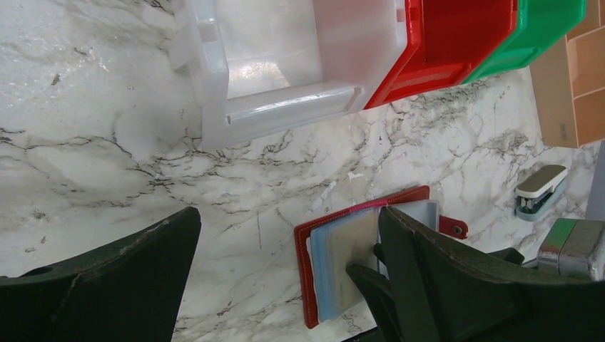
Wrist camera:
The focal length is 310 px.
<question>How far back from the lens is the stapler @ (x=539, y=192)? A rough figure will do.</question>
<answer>around 17 in</answer>
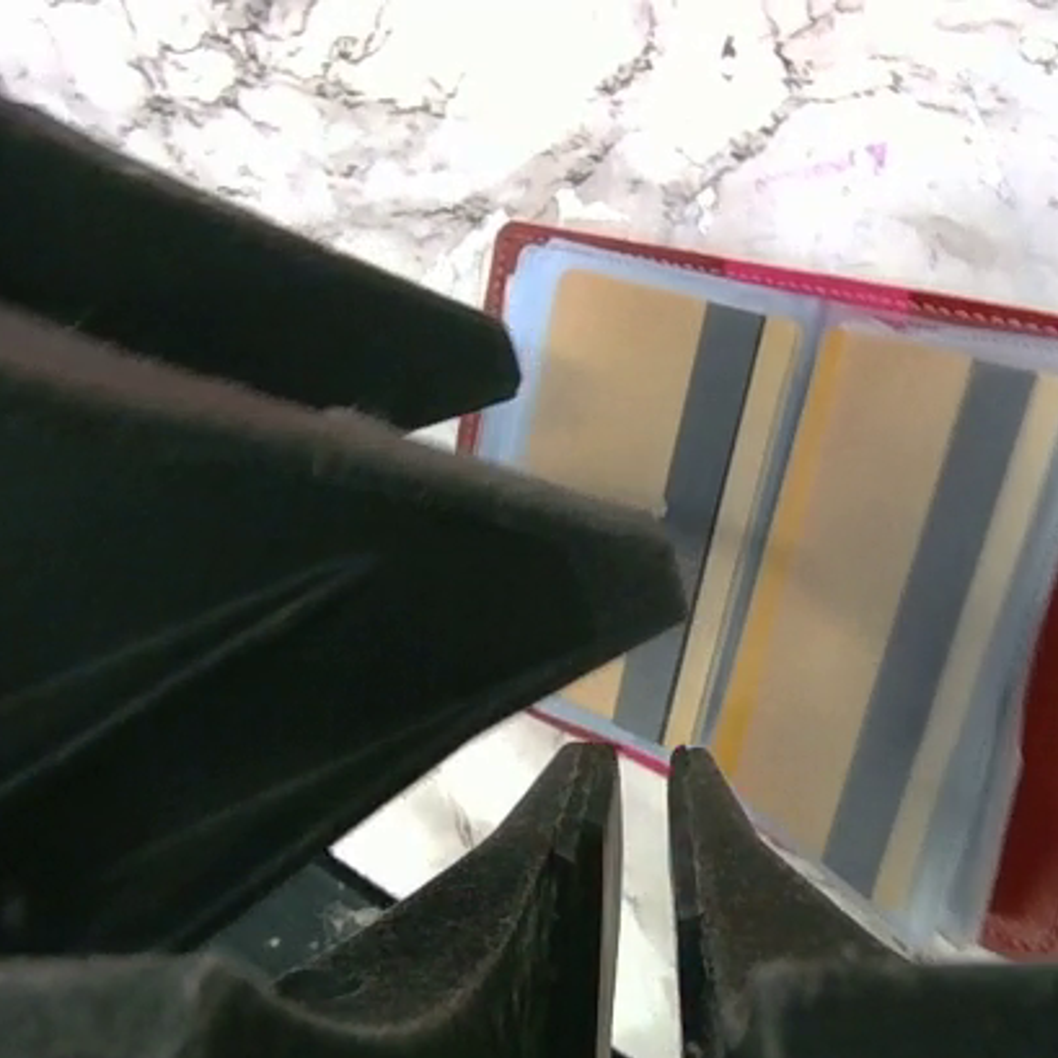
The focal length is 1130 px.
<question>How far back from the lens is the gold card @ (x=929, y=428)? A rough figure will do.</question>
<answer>around 7 in</answer>
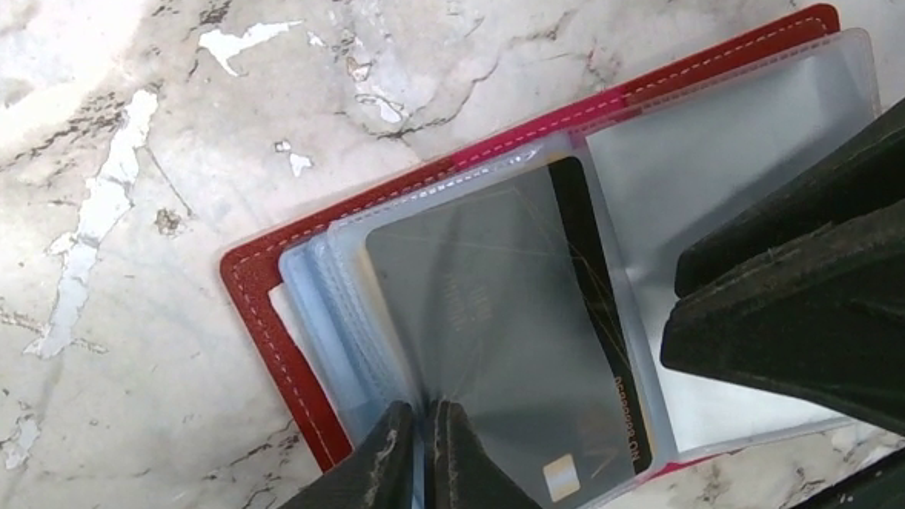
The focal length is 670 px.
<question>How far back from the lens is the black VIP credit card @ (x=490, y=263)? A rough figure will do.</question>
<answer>around 6 in</answer>
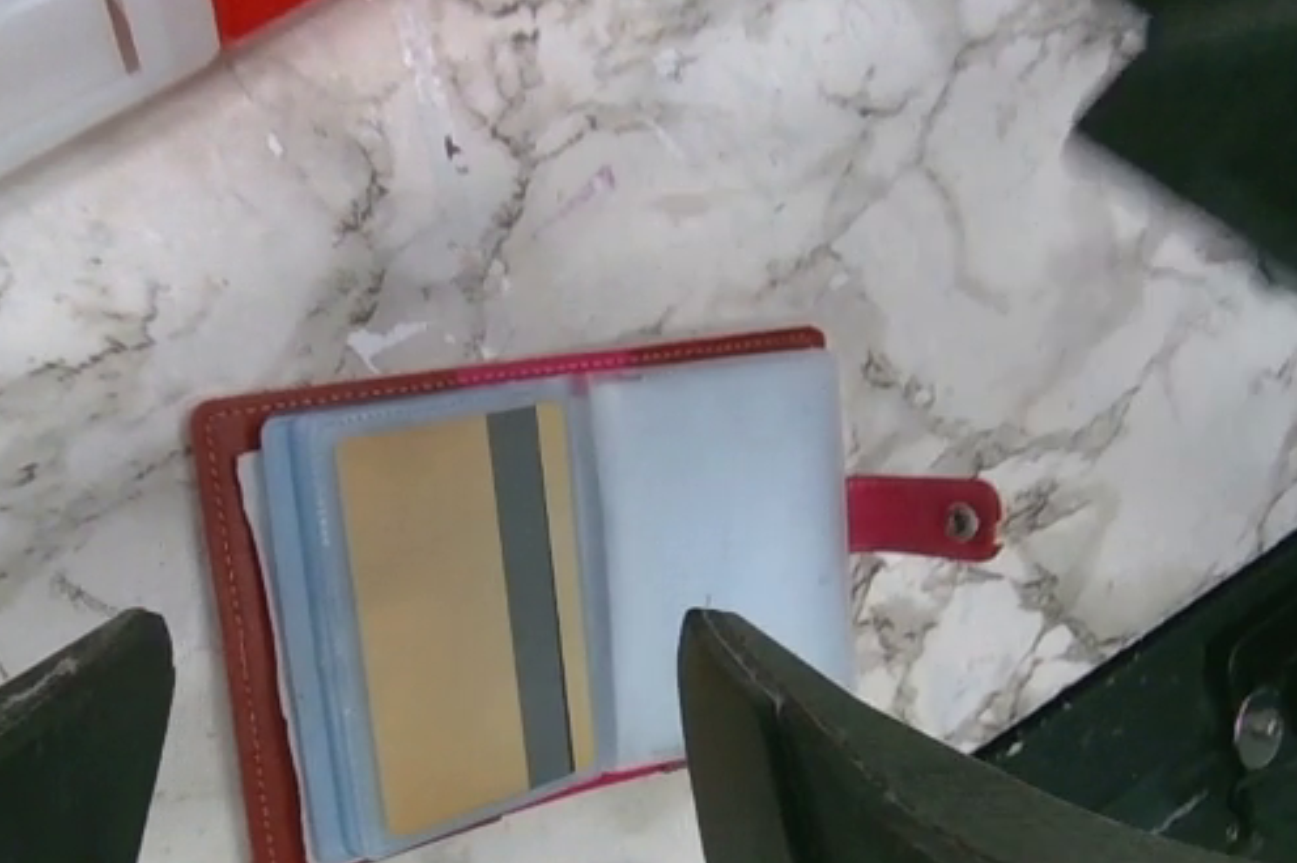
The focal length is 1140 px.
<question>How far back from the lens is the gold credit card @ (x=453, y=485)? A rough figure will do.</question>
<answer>around 9 in</answer>
